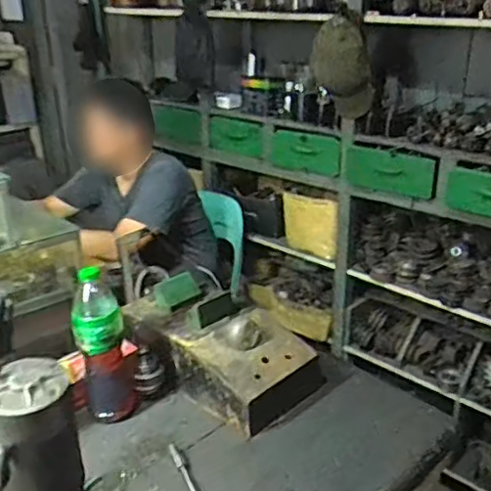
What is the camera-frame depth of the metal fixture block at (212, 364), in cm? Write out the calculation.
Edges: (147, 294), (288, 413)
Physical size across the line of sight ≈ 33.7 cm
Size in the image = sqrt((288 - 147)^2 + (413 - 294)^2) = 185 px
Focal length ≈ 610 px
Distance from the camera = focal length * physical size / size in the image = 610 * 33.7 / 185 = 111.1 cm
